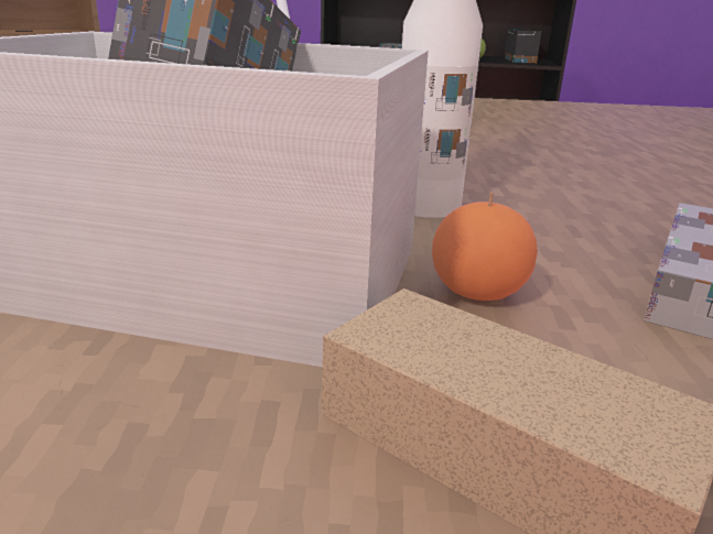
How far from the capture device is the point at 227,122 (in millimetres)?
304

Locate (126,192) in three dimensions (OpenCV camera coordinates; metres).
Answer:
(-0.134, -0.044, 0.336)

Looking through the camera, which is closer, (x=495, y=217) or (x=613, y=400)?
(x=613, y=400)

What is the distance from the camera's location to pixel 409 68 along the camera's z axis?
37.0cm

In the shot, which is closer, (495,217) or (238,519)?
(238,519)

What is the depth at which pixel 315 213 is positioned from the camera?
314 mm

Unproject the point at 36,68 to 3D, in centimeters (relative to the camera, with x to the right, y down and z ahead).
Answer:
(-17.5, -10.9, 31.7)

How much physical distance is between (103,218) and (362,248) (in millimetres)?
159

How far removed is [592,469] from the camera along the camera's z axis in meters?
0.219

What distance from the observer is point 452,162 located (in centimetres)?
58.6

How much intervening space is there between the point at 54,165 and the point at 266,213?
0.434ft

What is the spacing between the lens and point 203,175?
12.61 inches

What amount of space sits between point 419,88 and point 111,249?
24.3 cm

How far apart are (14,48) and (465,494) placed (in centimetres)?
43.1

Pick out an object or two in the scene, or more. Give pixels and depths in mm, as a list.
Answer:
- box [524, 423]: 236 mm

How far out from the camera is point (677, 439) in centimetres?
23.1

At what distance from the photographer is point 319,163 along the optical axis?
0.990ft
